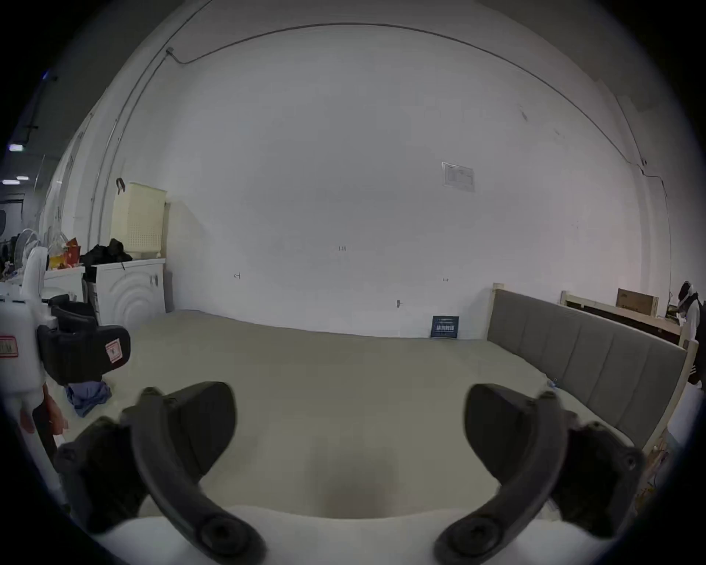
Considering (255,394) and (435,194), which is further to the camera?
(435,194)

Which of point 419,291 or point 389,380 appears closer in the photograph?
point 389,380

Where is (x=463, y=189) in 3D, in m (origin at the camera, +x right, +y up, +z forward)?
(0.673, 0.568, 1.079)

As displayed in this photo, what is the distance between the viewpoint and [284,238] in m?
1.131

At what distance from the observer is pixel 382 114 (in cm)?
102.9

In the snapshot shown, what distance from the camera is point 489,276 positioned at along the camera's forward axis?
1.131 metres

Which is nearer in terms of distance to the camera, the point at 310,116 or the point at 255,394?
the point at 255,394

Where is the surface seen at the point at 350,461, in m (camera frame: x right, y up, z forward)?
(-0.005, -0.369, 0.329)

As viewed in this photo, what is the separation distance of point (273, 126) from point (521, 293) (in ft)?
6.585

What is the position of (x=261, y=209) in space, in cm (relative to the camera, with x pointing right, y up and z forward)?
(-54.3, 43.8, 111.5)

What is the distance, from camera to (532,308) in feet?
2.373

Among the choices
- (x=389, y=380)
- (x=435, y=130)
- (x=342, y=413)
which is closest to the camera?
(x=342, y=413)

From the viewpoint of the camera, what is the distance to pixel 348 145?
106.3 centimetres

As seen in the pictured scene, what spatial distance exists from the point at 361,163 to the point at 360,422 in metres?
1.210

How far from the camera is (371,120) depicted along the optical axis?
103.7cm

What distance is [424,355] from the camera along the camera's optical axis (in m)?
0.875

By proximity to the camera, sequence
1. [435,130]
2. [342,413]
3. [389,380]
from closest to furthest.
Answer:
[342,413]
[389,380]
[435,130]

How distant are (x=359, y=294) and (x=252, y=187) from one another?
919 millimetres

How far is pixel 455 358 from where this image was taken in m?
0.833

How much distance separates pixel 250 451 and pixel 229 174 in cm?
144.2

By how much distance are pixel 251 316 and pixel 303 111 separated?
1359mm

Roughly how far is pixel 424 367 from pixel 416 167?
1062 mm

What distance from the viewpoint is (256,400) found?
0.486m
